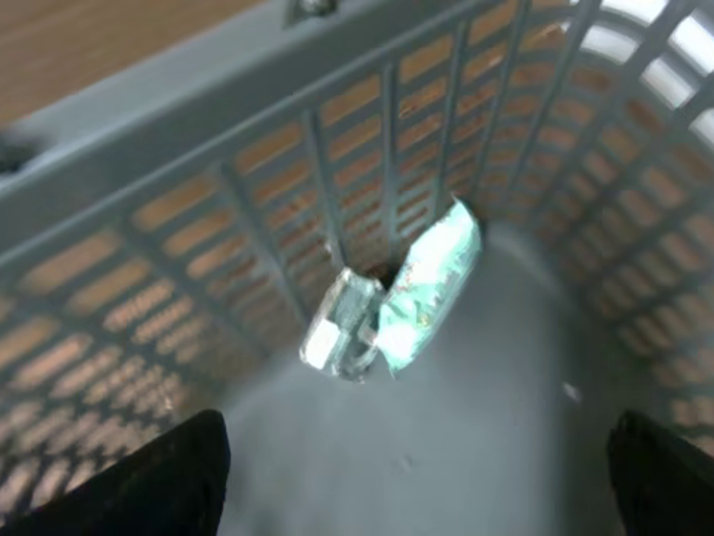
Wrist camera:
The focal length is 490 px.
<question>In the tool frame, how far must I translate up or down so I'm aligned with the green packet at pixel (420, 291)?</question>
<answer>down 8.4 centimeters</answer>
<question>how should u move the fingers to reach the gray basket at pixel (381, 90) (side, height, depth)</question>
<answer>left 1.2 centimeters / up 5.3 centimeters / forward 12.3 centimeters</answer>
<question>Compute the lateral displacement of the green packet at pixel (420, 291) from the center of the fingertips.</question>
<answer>right 0.4 centimeters</answer>
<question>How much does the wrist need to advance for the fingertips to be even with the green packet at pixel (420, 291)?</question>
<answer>about 21.5 centimeters</answer>
